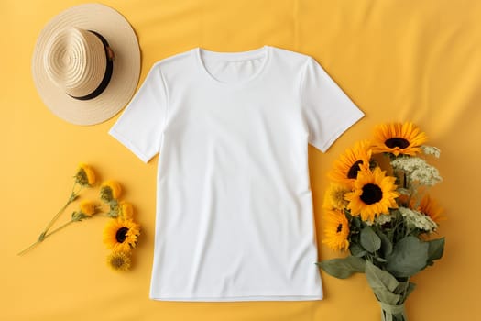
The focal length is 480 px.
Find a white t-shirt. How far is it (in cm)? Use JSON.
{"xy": [235, 171], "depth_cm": 134.1}
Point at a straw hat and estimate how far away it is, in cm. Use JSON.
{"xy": [86, 63], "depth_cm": 130.9}
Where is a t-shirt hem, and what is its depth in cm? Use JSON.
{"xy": [240, 298], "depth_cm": 129.6}
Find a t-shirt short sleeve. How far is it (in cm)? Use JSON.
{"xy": [144, 117], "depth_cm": 139.0}
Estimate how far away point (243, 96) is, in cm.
135.5
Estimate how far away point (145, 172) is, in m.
1.40
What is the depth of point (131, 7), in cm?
146.2
